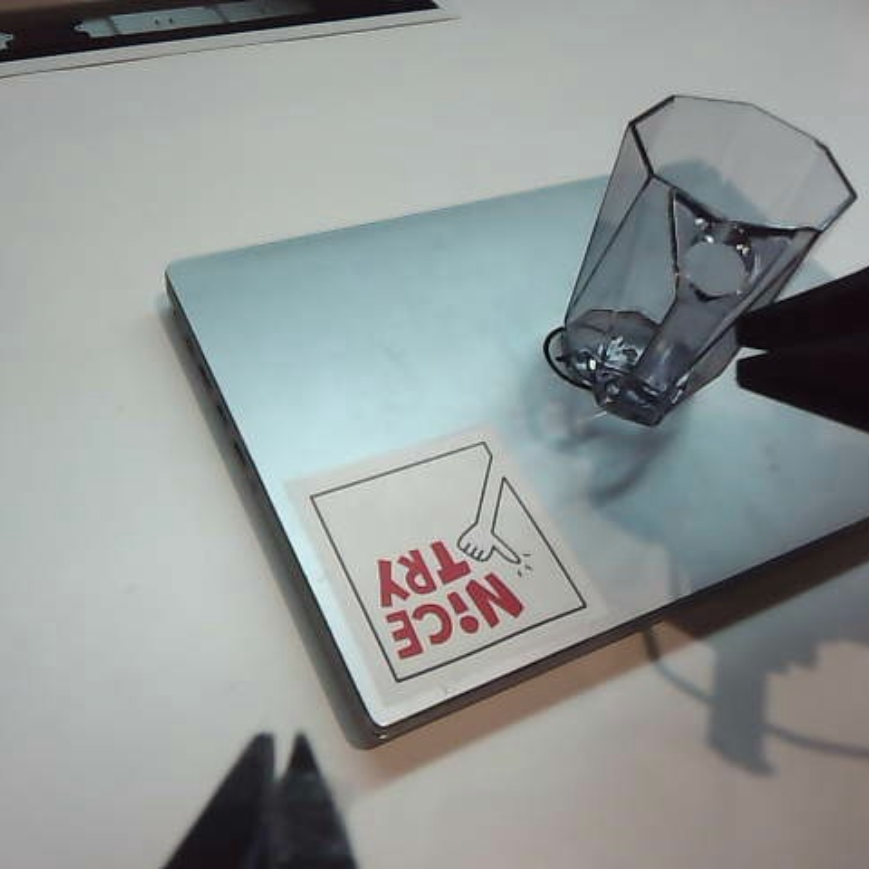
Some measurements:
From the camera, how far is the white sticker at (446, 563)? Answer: 0.296 m
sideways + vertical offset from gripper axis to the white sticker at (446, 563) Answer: 0.038 m to the right, 0.105 m down
